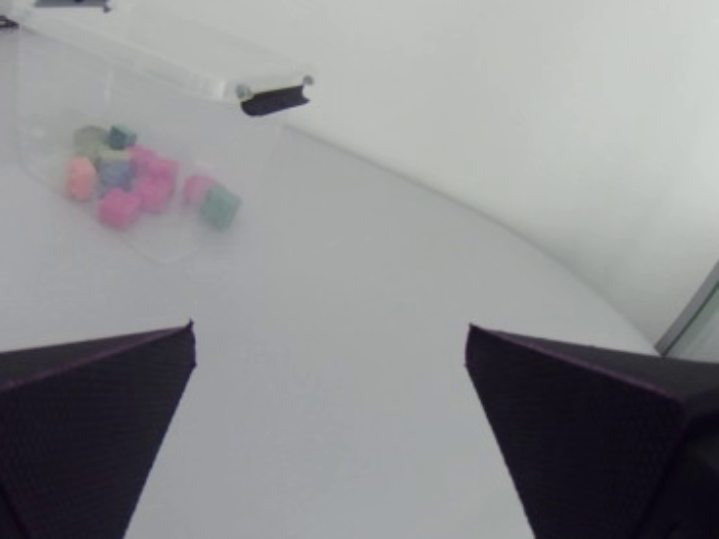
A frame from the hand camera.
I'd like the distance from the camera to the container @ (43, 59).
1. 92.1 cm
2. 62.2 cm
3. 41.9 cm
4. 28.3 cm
4. 28.3 cm
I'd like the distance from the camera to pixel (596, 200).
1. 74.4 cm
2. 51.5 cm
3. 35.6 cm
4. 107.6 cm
1. 74.4 cm
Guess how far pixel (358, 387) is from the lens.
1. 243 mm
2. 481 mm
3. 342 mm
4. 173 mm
3. 342 mm
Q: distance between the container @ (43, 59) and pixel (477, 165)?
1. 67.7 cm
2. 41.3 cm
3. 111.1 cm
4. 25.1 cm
1. 67.7 cm
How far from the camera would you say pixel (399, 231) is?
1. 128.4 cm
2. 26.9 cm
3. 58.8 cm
3. 58.8 cm
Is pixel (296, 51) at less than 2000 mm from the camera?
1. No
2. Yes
2. Yes
